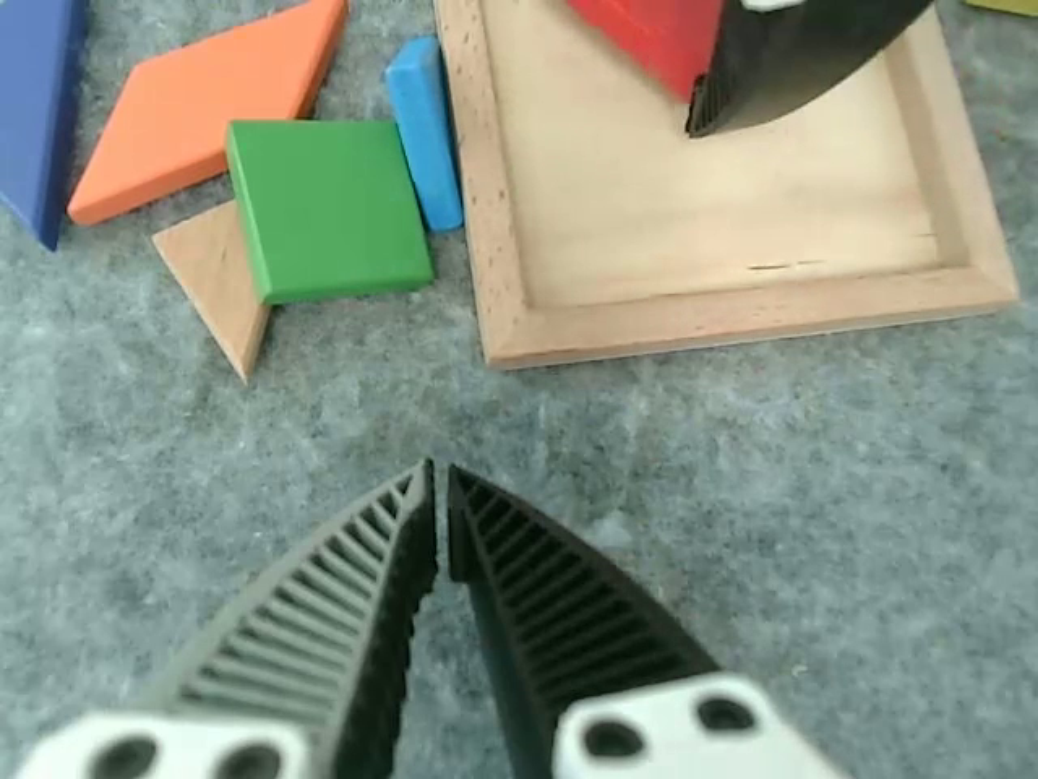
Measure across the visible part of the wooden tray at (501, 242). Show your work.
Physical size ≈ 11.8 cm
Opposite edges: (463, 187), (971, 126)
Size in the image = √((971 − 463)² + (187 − 126)²) = 512 px
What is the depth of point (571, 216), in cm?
16.4
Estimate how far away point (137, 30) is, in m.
0.165
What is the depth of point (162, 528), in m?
0.142
